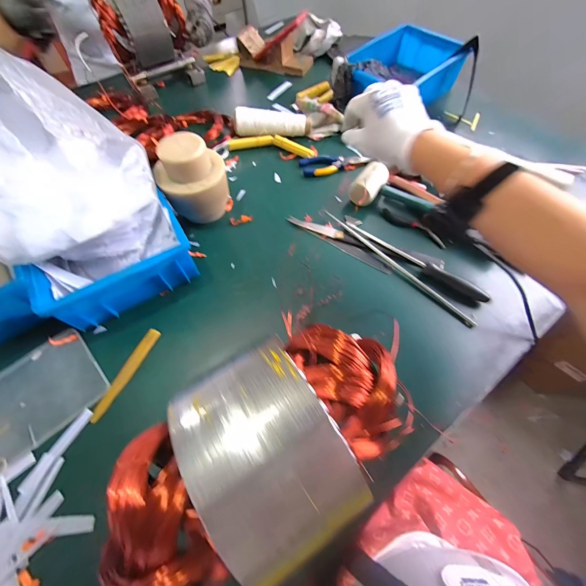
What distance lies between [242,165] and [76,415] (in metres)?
0.520

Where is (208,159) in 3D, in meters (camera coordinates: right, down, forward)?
(-0.137, -0.217, 0.435)

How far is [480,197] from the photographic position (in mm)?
279

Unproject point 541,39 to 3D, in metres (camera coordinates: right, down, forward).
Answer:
(1.022, -1.043, 1.104)

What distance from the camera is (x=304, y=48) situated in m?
0.799

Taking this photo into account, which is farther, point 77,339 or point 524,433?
point 524,433

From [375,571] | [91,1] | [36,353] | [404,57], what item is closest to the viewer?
[375,571]

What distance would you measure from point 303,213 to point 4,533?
567 mm

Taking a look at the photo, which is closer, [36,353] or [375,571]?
[375,571]

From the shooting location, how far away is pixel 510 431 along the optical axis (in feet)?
3.351

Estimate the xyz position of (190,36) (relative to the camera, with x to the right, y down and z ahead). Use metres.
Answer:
(-0.282, -0.707, 0.738)

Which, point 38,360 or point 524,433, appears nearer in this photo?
point 38,360

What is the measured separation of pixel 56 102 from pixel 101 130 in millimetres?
47

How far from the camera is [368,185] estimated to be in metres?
0.473

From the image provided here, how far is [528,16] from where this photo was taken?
1094mm

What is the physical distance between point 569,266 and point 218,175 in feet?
1.516

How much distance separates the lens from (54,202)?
0.324 metres

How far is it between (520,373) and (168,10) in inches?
65.04

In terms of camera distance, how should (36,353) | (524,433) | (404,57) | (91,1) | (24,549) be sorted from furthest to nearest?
1. (524,433)
2. (404,57)
3. (91,1)
4. (36,353)
5. (24,549)

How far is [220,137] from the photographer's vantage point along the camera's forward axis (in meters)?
0.635

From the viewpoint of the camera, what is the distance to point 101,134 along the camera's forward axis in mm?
338

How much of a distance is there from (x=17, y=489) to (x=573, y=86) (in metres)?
2.007

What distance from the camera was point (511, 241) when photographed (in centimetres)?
27.3
